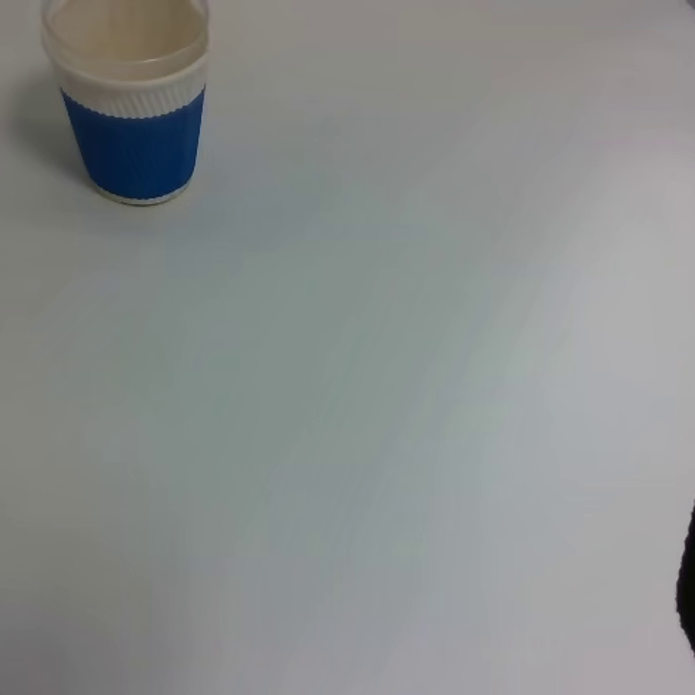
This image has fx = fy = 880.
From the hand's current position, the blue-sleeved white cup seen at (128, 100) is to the left.
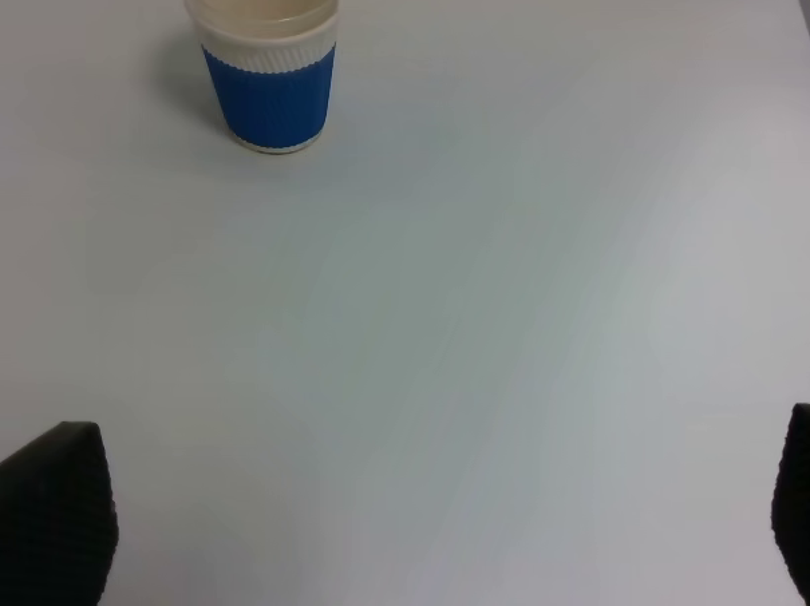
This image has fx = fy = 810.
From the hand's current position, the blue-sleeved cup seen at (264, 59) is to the left.
